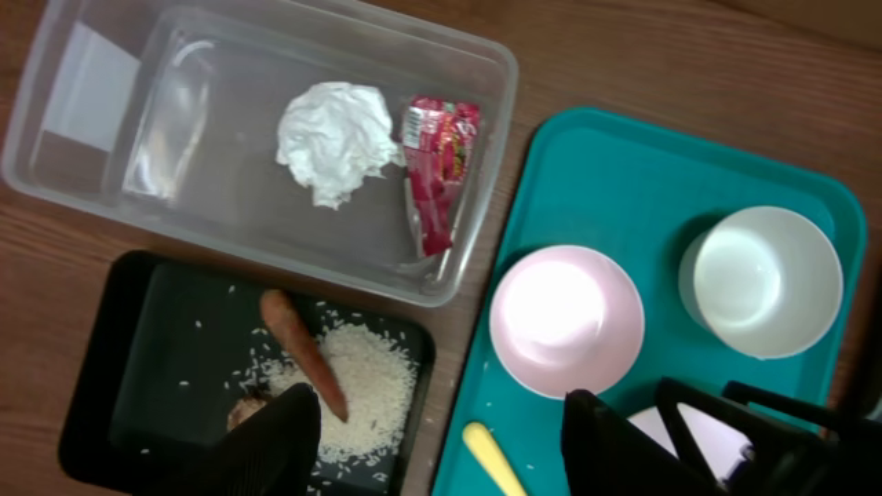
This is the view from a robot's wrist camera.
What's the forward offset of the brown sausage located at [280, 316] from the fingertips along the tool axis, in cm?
23.4

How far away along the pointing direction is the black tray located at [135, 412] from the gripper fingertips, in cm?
21.3

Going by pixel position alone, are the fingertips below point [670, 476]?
no

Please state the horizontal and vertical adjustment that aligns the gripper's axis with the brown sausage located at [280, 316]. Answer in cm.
left 13.3, then down 13.8

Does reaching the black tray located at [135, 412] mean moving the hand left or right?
left

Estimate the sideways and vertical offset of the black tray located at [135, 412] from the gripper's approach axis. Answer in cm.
left 26.8, then down 22.6

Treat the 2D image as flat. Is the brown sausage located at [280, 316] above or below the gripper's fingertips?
above

